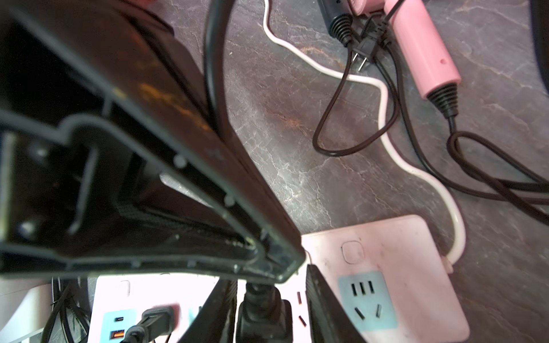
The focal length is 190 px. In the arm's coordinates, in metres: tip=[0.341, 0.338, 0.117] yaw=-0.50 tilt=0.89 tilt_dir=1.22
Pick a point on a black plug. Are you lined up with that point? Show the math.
Black plug: at (262, 315)
Spot straight below the gripper: (272, 277)
Error right in the image ≈ -0.001 m
Error up in the image ≈ -0.011 m
Image right, in the arm's axes = (cos(yaw), sin(yaw)) = (cos(-0.50), sin(-0.50)) = (0.878, -0.479)
Image up, in the arm's axes = (-sin(yaw), cos(yaw)) = (0.479, 0.878)
Move = error right · image right + error up · image up = -0.001 · (0.878, -0.479) + (-0.011) · (0.479, 0.878) = (-0.006, -0.009) m
Target = tip + move = (0.341, 0.338) + (-0.006, -0.009) = (0.335, 0.329) m
Distance to move = √((-0.006)² + (-0.009)²) = 0.011 m
Lined up (within 0.02 m)? 0.011 < 0.02, so yes
